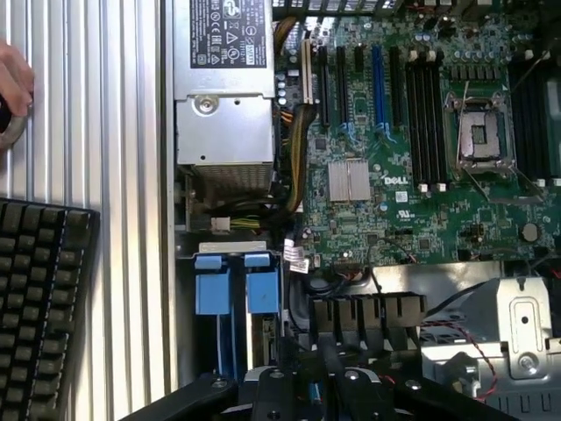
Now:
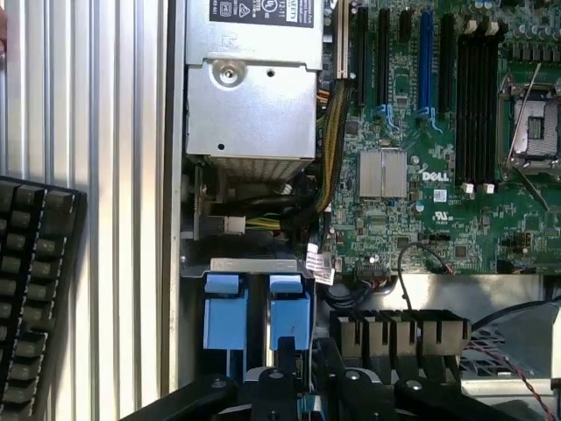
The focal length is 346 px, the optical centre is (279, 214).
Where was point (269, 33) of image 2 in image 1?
[234, 74]
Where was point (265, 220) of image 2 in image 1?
[246, 220]
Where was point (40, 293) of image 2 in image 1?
[63, 297]
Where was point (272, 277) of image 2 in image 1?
[246, 255]
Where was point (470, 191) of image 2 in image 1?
[425, 190]
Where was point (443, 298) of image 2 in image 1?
[414, 287]
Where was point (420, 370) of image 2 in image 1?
[385, 340]
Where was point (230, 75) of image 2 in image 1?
[207, 106]
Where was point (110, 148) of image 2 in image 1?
[118, 174]
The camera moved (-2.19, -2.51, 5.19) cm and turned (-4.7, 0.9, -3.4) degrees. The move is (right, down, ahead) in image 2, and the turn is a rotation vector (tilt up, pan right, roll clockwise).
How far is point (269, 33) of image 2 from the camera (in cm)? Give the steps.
Same point in image 1: (234, 74)
Lens distortion: small
Without the rotation = (234, 74) rotated by (4.7, -0.9, 3.4) degrees = (236, 37)
Parallax in x = 236 - 269 = -33 px
Pixels from centre = 236 - 279 = -43 px
Depth = (focal length × move right - pixels from centre × move ahead) / parallax = (346 × (-2.19) - (-43) × 5.19) / (-33) = (-757.74 - (-223.17)) / (-33) = -534.57 / (-33) = 16.2 cm
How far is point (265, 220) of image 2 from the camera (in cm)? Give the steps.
Same point in image 1: (246, 220)
Lens distortion: small
Without the rotation = (246, 220) rotated by (4.7, -0.9, 3.4) degrees = (241, 189)
Parallax in y = 189 - 220 = -31 px
Pixels from centre = 189 - 214 = -25 px
Depth = (focal length × move down - pixels from centre × move ahead) / parallax = (346 × (-2.51) - (-25) × 5.19) / (-31) = (-868.46 - (-129.75)) / (-31) = -738.71 / (-31) = 23.8 cm
